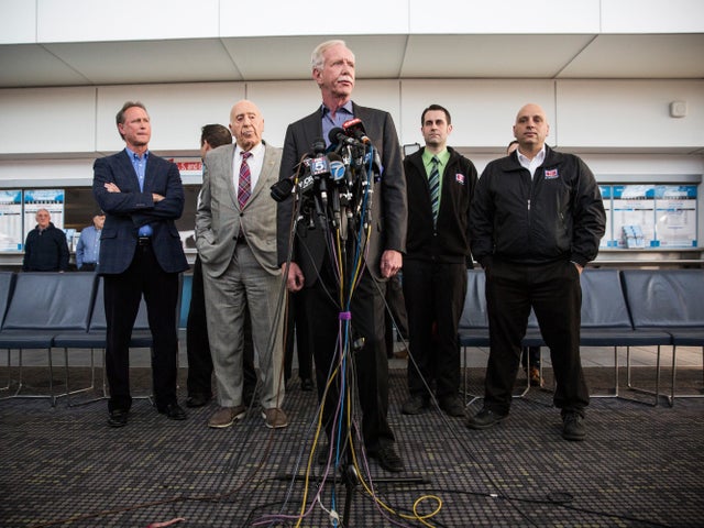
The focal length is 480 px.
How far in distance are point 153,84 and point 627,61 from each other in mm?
5672

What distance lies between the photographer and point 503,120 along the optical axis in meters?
6.02

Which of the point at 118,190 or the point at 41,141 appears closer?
the point at 118,190

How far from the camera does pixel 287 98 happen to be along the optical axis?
240 inches

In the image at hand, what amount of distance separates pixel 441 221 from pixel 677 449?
176 centimetres

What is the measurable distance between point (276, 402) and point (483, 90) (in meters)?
4.83

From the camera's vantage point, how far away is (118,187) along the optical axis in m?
2.99

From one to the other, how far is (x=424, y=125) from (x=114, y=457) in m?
2.73

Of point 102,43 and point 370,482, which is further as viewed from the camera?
point 102,43

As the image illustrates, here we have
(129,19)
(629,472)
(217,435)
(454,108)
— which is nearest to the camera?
(629,472)

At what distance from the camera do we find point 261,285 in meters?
2.89

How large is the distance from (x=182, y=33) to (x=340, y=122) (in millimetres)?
3546

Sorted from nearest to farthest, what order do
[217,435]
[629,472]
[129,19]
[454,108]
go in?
[629,472] → [217,435] → [129,19] → [454,108]

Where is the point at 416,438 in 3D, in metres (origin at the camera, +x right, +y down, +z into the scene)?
(0.35, 0.95, 2.66)

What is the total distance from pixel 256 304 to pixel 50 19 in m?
4.21

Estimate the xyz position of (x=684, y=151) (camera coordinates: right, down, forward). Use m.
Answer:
(4.22, -1.43, 6.24)

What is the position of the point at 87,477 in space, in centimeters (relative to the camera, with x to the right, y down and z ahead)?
(-119, 97, 217)

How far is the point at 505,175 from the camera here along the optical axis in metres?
2.94

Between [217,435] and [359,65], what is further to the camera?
[359,65]

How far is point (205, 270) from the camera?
3.02 m

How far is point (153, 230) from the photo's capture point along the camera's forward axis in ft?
9.90

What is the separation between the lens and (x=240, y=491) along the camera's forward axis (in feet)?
6.66

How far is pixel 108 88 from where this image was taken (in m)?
6.14
